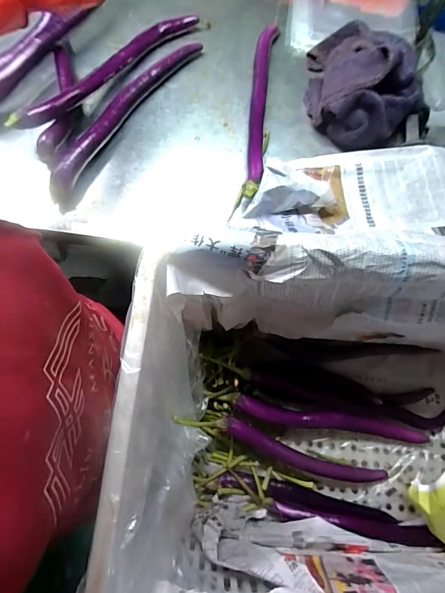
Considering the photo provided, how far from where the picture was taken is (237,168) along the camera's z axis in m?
0.52

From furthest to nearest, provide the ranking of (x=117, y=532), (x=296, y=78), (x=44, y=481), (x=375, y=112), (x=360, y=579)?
(x=296, y=78) > (x=375, y=112) > (x=360, y=579) > (x=117, y=532) > (x=44, y=481)

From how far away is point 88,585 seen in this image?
292 mm

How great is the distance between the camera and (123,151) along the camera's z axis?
0.53 m

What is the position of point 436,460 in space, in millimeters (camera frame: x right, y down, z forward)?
(376, 289, 591)

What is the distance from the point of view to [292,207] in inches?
18.85

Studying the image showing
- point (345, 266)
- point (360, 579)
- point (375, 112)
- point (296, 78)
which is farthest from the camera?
point (296, 78)

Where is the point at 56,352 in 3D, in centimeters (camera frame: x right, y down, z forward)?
(-11.7, 3.9, 23.7)

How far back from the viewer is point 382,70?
459 mm

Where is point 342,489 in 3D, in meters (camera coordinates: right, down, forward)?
(0.210, 0.338, 0.588)

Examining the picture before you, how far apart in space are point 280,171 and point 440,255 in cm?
22.6

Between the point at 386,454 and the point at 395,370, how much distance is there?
0.15 metres

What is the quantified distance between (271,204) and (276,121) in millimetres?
174

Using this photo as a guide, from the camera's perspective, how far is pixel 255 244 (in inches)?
14.48

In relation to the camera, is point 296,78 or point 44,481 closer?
point 44,481

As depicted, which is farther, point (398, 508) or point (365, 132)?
point (398, 508)

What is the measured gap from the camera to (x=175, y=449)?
0.46m

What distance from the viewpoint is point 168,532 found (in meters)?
0.41

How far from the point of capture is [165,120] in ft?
1.79

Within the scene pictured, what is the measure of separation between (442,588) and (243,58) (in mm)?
820

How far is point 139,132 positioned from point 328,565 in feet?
2.25

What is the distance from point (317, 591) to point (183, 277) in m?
0.36

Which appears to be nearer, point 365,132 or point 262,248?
point 262,248
